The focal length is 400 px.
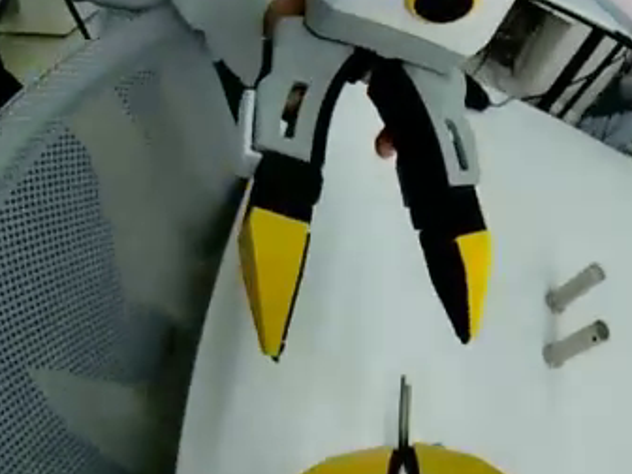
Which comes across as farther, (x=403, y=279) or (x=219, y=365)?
(x=403, y=279)

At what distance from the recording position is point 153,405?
0.25 metres

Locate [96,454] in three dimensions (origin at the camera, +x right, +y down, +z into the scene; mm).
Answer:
(-146, 129, 196)

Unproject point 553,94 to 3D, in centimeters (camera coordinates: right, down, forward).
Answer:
(55.3, -36.1, 79.2)

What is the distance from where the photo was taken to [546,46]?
171.0 centimetres

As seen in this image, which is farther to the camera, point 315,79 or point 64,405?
point 64,405

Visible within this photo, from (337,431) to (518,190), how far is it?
32.9 centimetres

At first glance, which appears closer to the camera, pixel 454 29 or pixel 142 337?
pixel 454 29

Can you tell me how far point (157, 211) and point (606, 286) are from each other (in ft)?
1.47

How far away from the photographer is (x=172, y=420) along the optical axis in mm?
256

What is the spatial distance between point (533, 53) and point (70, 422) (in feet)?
7.99

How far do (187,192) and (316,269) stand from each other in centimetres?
11.4

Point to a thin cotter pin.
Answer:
(405,405)

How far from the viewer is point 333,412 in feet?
0.80

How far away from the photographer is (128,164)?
0.22 metres

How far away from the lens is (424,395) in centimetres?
26.0

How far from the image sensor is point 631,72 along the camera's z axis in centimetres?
169.2

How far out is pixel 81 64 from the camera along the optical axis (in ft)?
0.58
